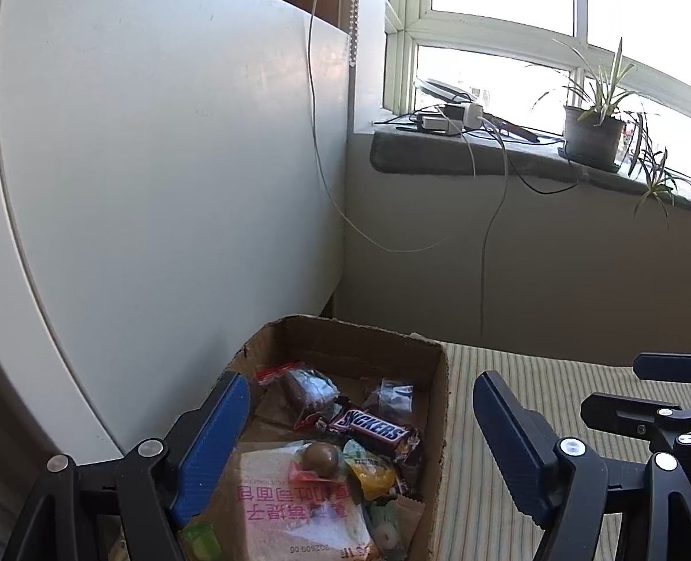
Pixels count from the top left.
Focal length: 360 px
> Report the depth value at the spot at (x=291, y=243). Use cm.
In this image, the depth of the spot at (x=291, y=243) is roughly 48.0 cm.
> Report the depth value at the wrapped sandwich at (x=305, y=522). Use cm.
In this image, the depth of the wrapped sandwich at (x=305, y=522) is roughly 17.8 cm.
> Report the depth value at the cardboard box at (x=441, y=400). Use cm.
In this image, the depth of the cardboard box at (x=441, y=400) is roughly 25.7 cm.
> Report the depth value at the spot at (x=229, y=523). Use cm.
In this image, the depth of the spot at (x=229, y=523) is roughly 20.3 cm.
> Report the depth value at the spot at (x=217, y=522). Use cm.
In this image, the depth of the spot at (x=217, y=522) is roughly 20.2 cm.
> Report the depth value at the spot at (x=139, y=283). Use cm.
In this image, the depth of the spot at (x=139, y=283) is roughly 21.7 cm.
